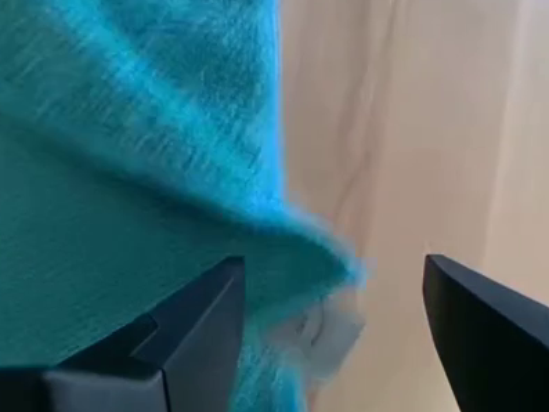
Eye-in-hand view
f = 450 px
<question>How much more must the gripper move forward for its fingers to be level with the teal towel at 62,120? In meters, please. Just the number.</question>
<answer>0.009</answer>
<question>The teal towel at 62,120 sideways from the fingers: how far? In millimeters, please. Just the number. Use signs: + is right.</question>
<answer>-65</answer>
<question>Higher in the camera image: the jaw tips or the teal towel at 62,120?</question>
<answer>the teal towel at 62,120</answer>
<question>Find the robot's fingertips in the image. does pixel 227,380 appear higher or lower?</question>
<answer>lower</answer>
